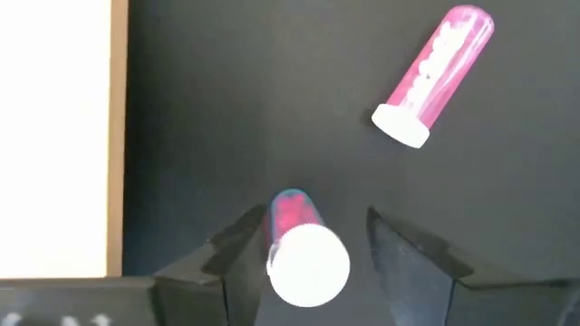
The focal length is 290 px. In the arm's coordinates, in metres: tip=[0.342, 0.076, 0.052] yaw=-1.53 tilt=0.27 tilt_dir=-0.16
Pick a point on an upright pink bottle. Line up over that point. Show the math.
Upright pink bottle: at (304, 254)
Where the gripper would land: (319, 217)
Gap right in the picture: about -0.007 m
Gap up in the picture: about -0.007 m
Picture right, in the arm's axes = (cos(yaw), sin(yaw)) = (cos(-1.53), sin(-1.53)) = (0.041, -0.999)
Picture up, in the arm's axes = (-sin(yaw), cos(yaw)) = (0.999, 0.041)
Move = gap right * picture right + gap up * picture up = -0.007 * (0.041, -0.999) + (-0.007) * (0.999, 0.041) = (-0.007, 0.007) m
Target = tip + move = (0.342, 0.076) + (-0.007, 0.007) = (0.335, 0.083) m
Distance to move = sqrt((-0.007)^2 + 0.007^2) = 0.010 m
Lined up already (within 0.02 m)? 0.010 < 0.02, so yes
